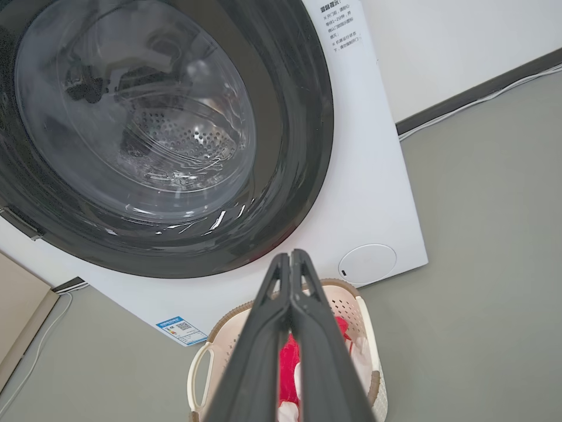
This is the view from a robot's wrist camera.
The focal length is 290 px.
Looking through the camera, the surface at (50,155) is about 17 in away.
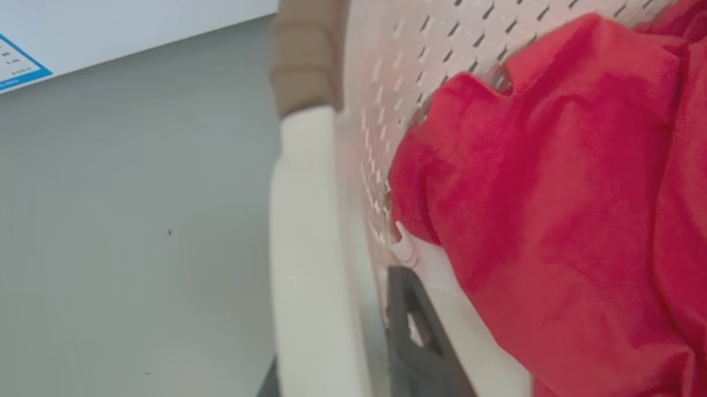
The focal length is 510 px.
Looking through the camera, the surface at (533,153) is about 8 in away.
